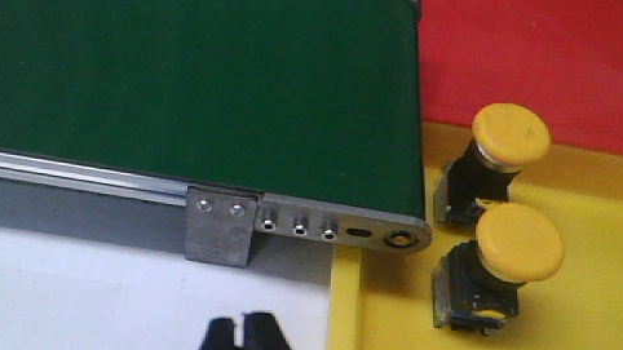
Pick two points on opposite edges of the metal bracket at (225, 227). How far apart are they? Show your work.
Real span: about 3.3 cm
Edges: (186, 222), (253, 231)
Apparent span = sqrt((253 - 186)^2 + (231 - 222)^2) = 68 px
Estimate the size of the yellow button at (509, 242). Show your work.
Real span: about 3.7 cm
Edges: (477, 242), (562, 242)
Apparent span = 562 - 477 = 85 px
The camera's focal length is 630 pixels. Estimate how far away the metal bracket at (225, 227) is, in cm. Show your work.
Distance from the camera = focal length * real span / apparent span = 630 * 3.3 / 68 = 30.6 cm
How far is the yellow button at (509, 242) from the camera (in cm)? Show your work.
Distance from the camera = focal length * real span / apparent span = 630 * 3.7 / 85 = 27.4 cm
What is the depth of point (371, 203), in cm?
29.0
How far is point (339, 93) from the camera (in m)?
0.325
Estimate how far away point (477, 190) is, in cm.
33.7
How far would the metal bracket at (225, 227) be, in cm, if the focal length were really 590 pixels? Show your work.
Distance from the camera = focal length * real span / apparent span = 590 * 3.3 / 68 = 28.6 cm
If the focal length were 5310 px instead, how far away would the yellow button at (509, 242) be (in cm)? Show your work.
Distance from the camera = focal length * real span / apparent span = 5310 * 3.7 / 85 = 231.1 cm
